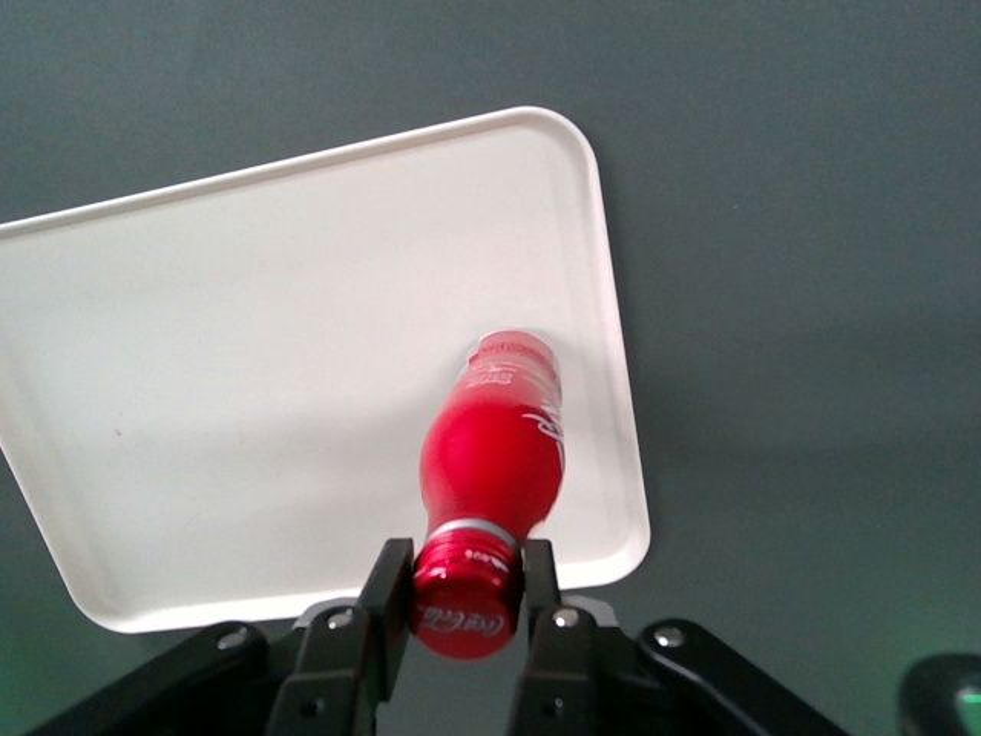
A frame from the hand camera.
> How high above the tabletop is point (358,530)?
0.0 centimetres.
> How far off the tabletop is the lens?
31.1 centimetres.
